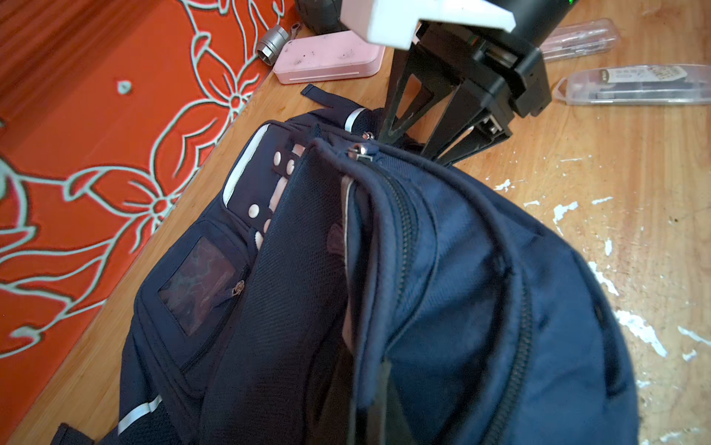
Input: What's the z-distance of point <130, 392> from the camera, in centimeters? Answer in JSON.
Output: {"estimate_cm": 24.2}
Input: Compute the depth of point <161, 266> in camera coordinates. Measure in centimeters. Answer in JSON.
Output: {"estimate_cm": 29.9}
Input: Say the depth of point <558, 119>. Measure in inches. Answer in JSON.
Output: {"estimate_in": 11.9}
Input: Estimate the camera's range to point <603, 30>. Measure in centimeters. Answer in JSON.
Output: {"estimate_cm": 32.2}
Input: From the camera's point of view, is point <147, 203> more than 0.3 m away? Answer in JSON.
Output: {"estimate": true}
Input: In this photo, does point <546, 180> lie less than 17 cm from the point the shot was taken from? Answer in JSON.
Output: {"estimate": false}
